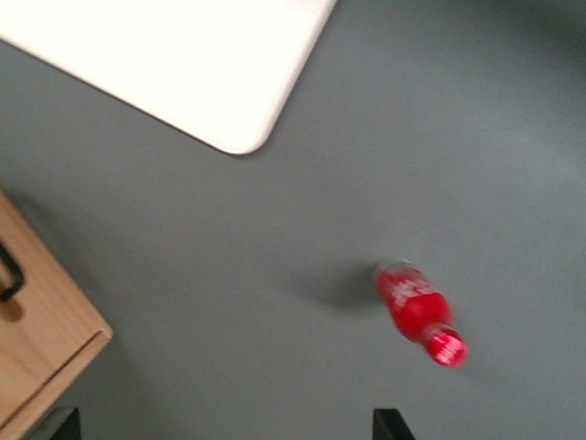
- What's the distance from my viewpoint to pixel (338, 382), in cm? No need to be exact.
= 60
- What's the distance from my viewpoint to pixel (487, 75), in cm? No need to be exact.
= 54
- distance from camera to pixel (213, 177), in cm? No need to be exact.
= 55
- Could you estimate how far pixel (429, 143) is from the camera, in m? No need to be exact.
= 0.55
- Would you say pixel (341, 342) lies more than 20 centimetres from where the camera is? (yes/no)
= yes
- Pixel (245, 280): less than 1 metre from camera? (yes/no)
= yes
